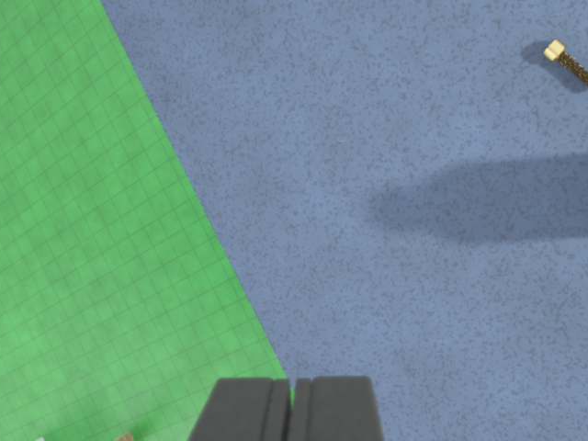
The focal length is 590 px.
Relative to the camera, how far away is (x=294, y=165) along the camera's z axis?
43.9 cm

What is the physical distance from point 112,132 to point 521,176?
4.224 feet

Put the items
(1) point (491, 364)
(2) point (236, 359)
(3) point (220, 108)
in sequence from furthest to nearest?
1. (2) point (236, 359)
2. (3) point (220, 108)
3. (1) point (491, 364)

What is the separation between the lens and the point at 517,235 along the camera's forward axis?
14.80 inches

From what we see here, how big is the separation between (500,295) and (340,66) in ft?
0.631

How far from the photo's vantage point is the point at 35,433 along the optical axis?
1.803 meters

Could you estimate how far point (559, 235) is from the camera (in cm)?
36.5

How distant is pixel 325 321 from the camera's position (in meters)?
0.448

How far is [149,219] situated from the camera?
1.487 meters

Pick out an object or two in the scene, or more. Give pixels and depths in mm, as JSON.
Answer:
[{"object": "bolt", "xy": [568, 62], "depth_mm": 339}]

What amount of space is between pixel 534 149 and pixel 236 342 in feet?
3.801

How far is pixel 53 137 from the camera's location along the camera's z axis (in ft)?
5.186

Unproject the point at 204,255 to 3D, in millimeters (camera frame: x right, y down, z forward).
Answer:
(-215, 85, 1432)

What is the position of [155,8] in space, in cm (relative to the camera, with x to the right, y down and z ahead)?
(-10.9, -16.7, 47.0)

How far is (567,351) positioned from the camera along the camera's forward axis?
14.71 inches

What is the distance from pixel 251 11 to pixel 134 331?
1277mm

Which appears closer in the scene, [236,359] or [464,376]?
[464,376]

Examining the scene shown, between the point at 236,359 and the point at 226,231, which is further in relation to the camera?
the point at 236,359
